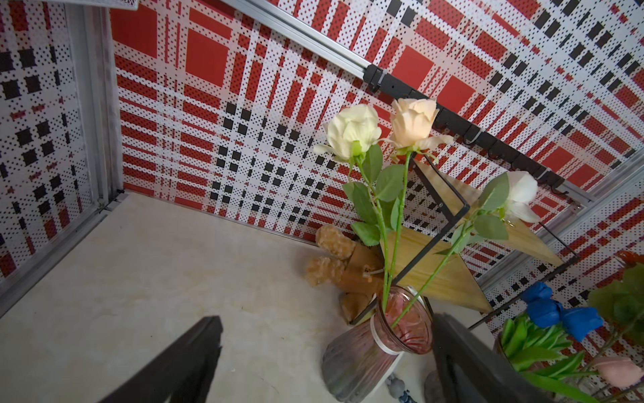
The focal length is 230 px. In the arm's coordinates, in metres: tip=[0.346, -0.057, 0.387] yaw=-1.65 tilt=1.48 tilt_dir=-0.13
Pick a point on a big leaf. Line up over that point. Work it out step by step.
Big leaf: at (390, 183)
Spot straight below the gripper: below the picture
Error right in the picture ≈ 0.081 m
Error up in the picture ≈ 0.172 m
Picture right, in the arm's axes = (cos(yaw), sin(yaw)) = (cos(-1.65), sin(-1.65)) = (-0.079, -0.997)
Picture up, in the arm's axes = (-sin(yaw), cos(yaw)) = (0.997, -0.079)
Move = error right × picture right + error up × picture up = 0.081 × (-0.079, -0.997) + 0.172 × (0.997, -0.079) = (0.165, -0.094) m
New position = tip + move = (0.346, -0.057) + (0.165, -0.094) = (0.511, -0.151) m
Distance to move = √(0.165² + (-0.094)²) = 0.190 m
Already lined up (within 0.02 m)? 0.190 ≥ 0.02, so no
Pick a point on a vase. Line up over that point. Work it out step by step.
Vase: at (361, 358)
Spot straight below the gripper: below the picture
Error right in the picture ≈ 0.185 m
Error up in the picture ≈ 0.126 m
Picture right, in the arm's axes = (cos(yaw), sin(yaw)) = (cos(-1.65), sin(-1.65)) = (-0.079, -0.997)
Picture up, in the arm's axes = (-sin(yaw), cos(yaw)) = (0.997, -0.079)
Move = error right × picture right + error up × picture up = 0.185 × (-0.079, -0.997) + 0.126 × (0.997, -0.079) = (0.111, -0.194) m
New position = tip + move = (0.346, -0.057) + (0.111, -0.194) = (0.457, -0.251) m
Distance to move = √(0.111² + (-0.194)²) = 0.224 m
Already lined up (within 0.02 m)? 0.224 ≥ 0.02, so no
